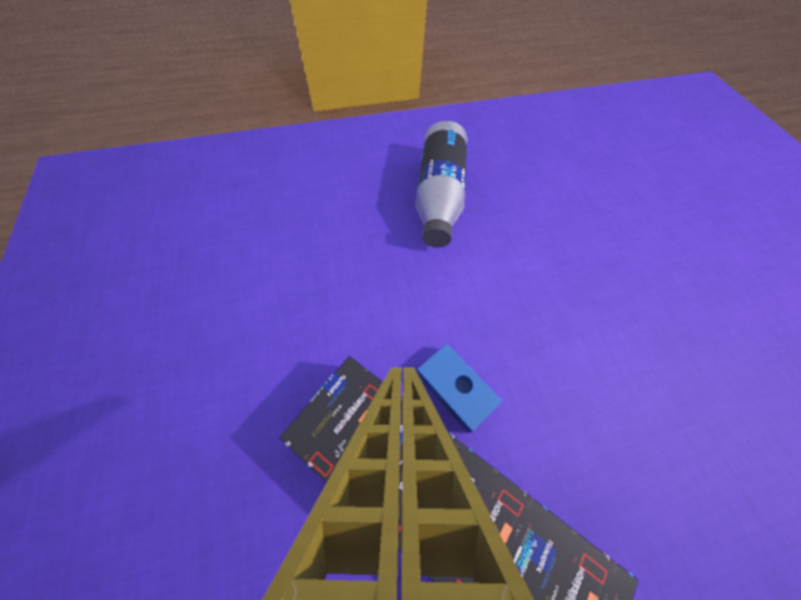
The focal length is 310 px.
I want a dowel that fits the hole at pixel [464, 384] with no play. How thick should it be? 15 millimetres
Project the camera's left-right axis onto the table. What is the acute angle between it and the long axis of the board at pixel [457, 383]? 49°
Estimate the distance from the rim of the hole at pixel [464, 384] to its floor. 15 millimetres
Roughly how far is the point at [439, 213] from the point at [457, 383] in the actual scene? 164 millimetres
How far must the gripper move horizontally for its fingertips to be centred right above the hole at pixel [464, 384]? 63 millimetres
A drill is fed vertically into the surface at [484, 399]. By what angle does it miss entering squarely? 0°
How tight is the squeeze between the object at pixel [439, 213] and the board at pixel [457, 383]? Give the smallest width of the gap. 106 millimetres
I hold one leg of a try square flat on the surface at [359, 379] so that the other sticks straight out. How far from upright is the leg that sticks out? 0°
